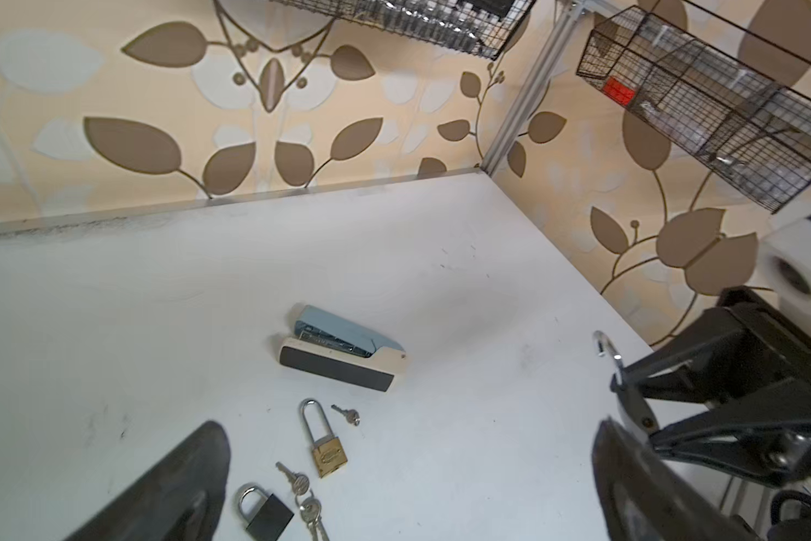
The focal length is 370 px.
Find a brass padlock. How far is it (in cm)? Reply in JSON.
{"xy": [328, 454], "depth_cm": 38.2}
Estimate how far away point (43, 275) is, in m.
0.411
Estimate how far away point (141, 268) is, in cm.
45.6
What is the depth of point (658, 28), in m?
0.654
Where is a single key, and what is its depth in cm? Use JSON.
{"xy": [348, 414], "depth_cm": 42.6}
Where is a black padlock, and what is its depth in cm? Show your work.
Position in the image: (267, 513)
Edges: (237, 490), (281, 534)
Apparent size = sqrt((281 - 237)**2 + (534 - 490)**2) = 62 px
Real size ~ 5.4 cm
Depth = focal length * real size / apparent size = 370 * 5.4 / 62 = 32.2 cm
